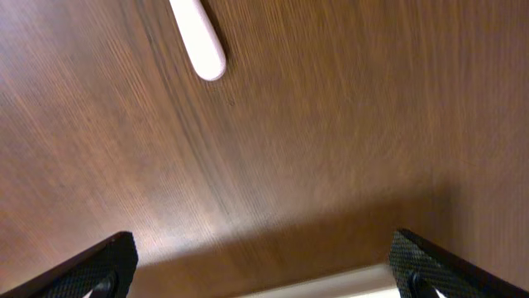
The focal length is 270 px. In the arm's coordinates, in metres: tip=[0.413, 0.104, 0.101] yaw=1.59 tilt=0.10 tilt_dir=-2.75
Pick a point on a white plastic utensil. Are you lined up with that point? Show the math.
White plastic utensil: at (197, 32)
Where the gripper would land: (270, 142)
Error right in the image ≈ -0.049 m
Error up in the image ≈ 0.075 m
Image right, in the arm's axes = (cos(yaw), sin(yaw)) = (cos(1.59), sin(1.59)) = (-0.019, 1.000)
Image up, in the arm's axes = (-sin(yaw), cos(yaw)) = (-1.000, -0.019)
Move = error right · image right + error up · image up = -0.049 · (-0.019, 1.000) + 0.075 · (-1.000, -0.019) = (-0.074, -0.050) m
Goal = tip + move = (0.413, 0.104) + (-0.074, -0.050) = (0.339, 0.054) m
Distance to move = √((-0.074)² + (-0.050)²) = 0.089 m
Lined up (within 0.02 m)? 0.089 ≥ 0.02, so no
